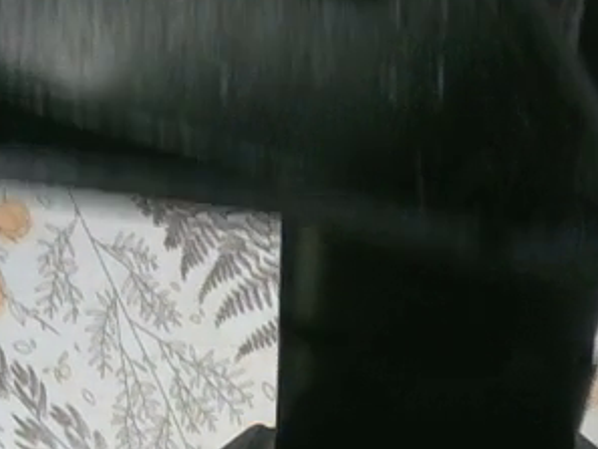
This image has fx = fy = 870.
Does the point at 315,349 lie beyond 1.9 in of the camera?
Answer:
Yes.
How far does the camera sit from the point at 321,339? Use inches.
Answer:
4.1 in, roughly.
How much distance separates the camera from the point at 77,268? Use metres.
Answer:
0.413 m, roughly.
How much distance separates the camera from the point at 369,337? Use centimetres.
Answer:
10.3 cm or so.
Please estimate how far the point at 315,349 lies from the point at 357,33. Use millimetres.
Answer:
That's roughly 41 mm.
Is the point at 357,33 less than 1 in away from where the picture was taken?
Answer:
No.
